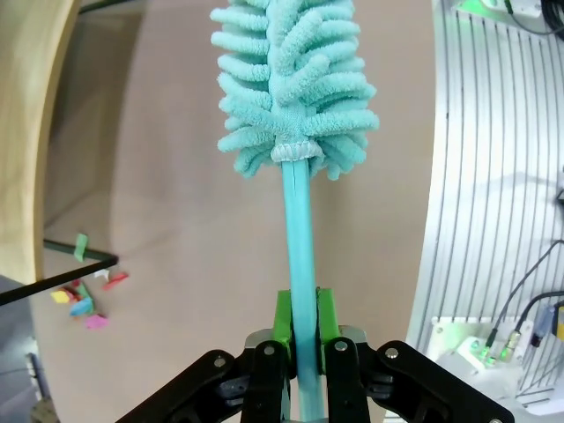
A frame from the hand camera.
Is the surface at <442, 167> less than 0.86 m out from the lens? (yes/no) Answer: Yes.
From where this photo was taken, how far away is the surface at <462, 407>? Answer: 0.069 m.
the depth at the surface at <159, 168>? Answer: 0.387 m.
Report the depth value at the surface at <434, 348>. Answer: 0.501 m.
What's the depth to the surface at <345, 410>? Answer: 0.072 m.
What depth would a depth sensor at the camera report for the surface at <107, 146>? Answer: 0.392 m.
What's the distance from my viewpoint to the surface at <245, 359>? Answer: 0.104 m.
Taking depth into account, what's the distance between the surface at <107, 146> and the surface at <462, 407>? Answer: 0.464 m.
